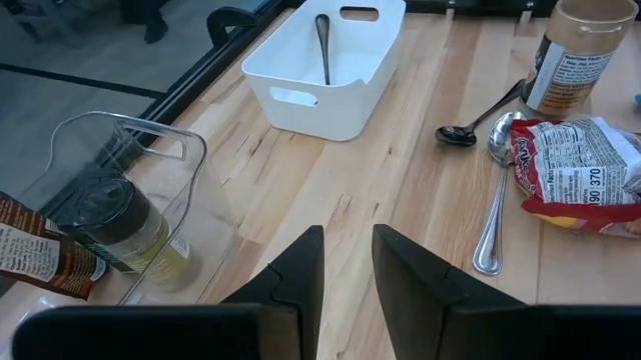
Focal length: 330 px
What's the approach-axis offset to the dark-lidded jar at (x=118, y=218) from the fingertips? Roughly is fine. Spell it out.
nine centimetres

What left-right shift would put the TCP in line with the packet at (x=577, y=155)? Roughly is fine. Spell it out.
twenty centimetres right

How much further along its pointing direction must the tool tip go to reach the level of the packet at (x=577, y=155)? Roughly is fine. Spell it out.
sixteen centimetres

